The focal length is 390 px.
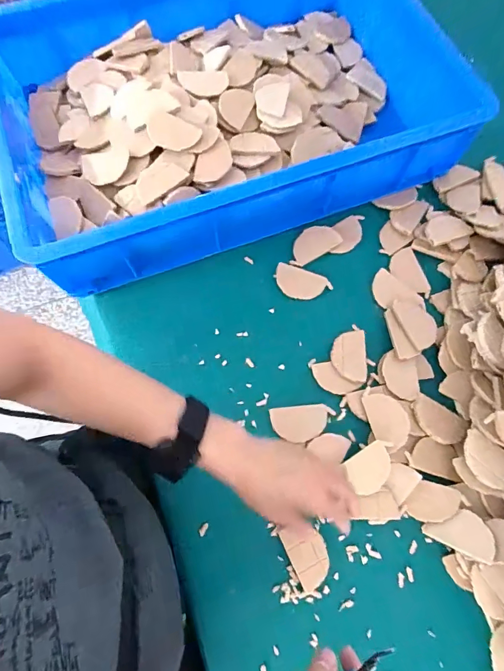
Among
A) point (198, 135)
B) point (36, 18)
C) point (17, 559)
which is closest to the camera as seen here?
point (17, 559)

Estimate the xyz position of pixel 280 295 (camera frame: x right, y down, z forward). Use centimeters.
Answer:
(3.9, -5.5, 53.9)

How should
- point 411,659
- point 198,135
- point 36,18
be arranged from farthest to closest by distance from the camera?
point 36,18 > point 198,135 > point 411,659

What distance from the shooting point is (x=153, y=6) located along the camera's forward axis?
0.592m

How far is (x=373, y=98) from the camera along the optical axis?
63.0cm

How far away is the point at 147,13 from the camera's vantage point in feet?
1.974

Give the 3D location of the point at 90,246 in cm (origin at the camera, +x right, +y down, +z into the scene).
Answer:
(-17.9, -9.9, 43.6)

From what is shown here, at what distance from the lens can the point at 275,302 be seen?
1.762 ft

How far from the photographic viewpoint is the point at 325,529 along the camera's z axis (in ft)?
1.472

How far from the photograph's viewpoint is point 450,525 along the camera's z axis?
1.436ft

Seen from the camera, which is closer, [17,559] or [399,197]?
[17,559]

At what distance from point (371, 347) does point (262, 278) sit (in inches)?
6.84

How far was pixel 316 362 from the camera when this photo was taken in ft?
1.672

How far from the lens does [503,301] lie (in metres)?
0.449

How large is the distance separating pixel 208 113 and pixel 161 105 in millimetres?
61

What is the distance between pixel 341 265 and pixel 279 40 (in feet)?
1.341

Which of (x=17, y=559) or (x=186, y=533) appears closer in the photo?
(x=17, y=559)

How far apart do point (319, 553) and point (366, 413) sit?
0.545 feet

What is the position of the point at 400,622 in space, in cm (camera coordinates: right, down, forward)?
(16.1, 31.1, 42.5)

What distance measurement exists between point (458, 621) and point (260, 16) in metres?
0.907

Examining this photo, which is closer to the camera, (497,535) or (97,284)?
(497,535)

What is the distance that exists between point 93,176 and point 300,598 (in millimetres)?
560

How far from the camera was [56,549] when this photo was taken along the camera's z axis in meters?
0.216
